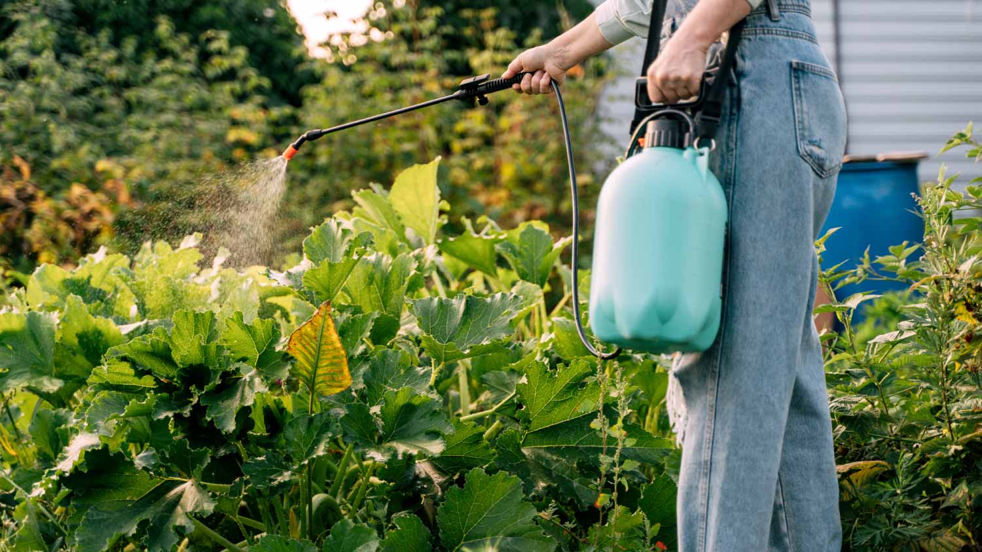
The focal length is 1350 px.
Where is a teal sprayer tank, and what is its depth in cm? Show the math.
Location: (660, 248)
Endpoints: (650, 352), (670, 119)
Size in pixels = √((670 - 650)² + (352 - 119)²) = 234 px
Physical size ≈ 33.0 cm
Depth = focal length · physical size / size in pixels = 1350 · 33.0 / 234 = 190.4 cm
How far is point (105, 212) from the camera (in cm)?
472.2
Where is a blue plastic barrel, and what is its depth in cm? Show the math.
Location: (873, 214)
Endpoints: (844, 298), (897, 153)
Size in pixels = √((897 - 844)² + (298 - 153)²) = 154 px
Physical size ≈ 46.2 cm
Depth = focal length · physical size / size in pixels = 1350 · 46.2 / 154 = 405.0 cm
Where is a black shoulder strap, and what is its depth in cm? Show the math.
Location: (718, 88)
Endpoints: (702, 137), (740, 19)
Size in pixels = √((740 - 702)² + (137 - 19)²) = 124 px
Physical size ≈ 18.2 cm
Depth = focal length · physical size / size in pixels = 1350 · 18.2 / 124 = 198.1 cm
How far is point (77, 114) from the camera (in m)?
5.416
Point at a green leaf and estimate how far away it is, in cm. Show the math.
Location: (575, 416)
Endpoints: (518, 385), (659, 458)
Size in pixels = √((659 - 518)² + (458 - 385)²) = 159 px
Physical size ≈ 27.5 cm
Depth = focal length · physical size / size in pixels = 1350 · 27.5 / 159 = 233.5 cm
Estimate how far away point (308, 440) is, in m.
2.171
